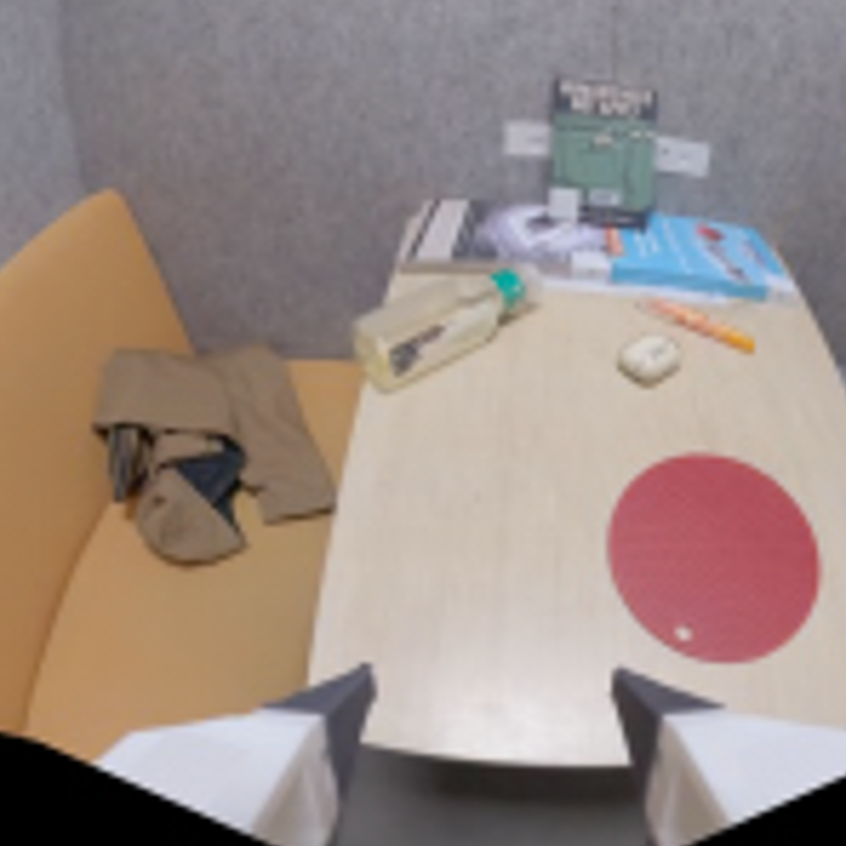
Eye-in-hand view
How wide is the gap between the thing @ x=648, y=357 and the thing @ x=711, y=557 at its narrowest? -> 91 mm
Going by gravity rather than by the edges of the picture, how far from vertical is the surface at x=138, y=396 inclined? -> 67 degrees
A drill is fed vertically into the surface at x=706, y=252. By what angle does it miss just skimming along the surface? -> 88 degrees
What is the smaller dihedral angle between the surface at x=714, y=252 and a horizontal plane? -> 3 degrees
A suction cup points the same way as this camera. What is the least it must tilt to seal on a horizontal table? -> 44 degrees
